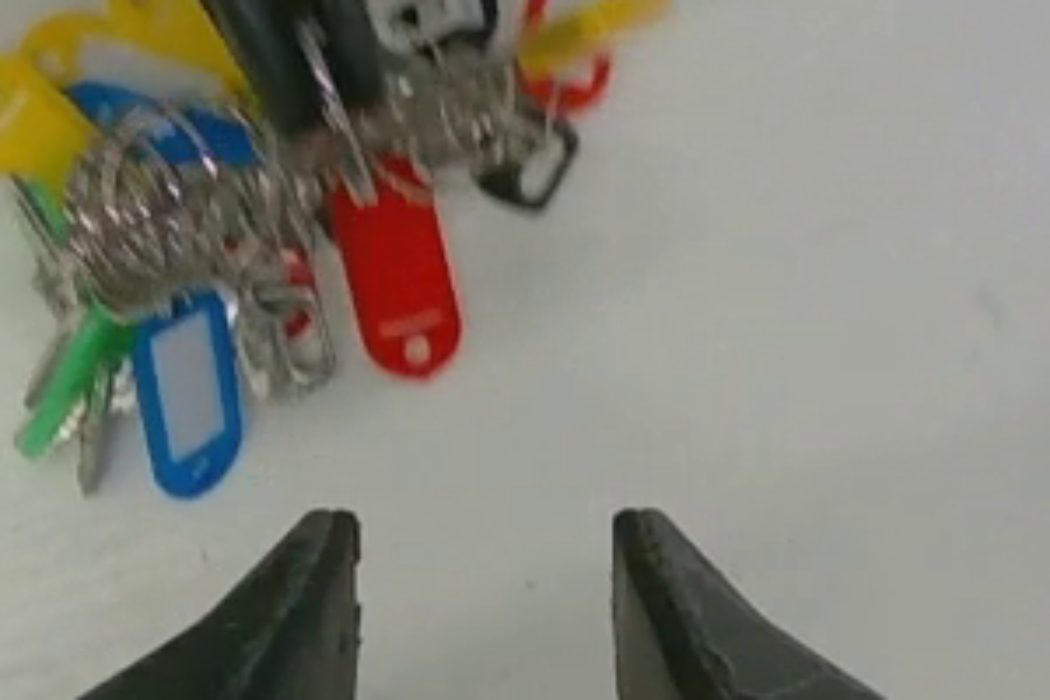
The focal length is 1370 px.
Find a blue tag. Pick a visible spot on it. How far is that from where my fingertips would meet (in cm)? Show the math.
Where the fingertips would meet: at (487, 534), depth ≈ 14.9 cm
Blue tag: at (180, 355), depth ≈ 27.6 cm
Forward = object depth - fingertip depth = 27.6 - 14.9 = 12.7 cm
Right of the fingertips ≈ -6.4 cm
Down from the fingertips ≈ -2.2 cm
Total distance = √(forward² + right² + down²) = √(12.7² + (-6.4)² + (-2.2)²) = 14.4 cm
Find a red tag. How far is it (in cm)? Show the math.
Pixel: (390, 243)
Edges: (346, 283), (444, 257)
Size in the image = √((444 - 346)² + (283 - 257)²) = 101 px
Real size ≈ 2.2 cm
Depth = focal length × real size / size in the image = 1370 × 2.2 / 101 = 29.8 cm
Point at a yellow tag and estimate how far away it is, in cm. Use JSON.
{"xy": [19, 120], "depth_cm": 27.0}
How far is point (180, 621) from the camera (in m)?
0.282
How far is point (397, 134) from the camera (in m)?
0.252
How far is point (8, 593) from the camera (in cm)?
27.2
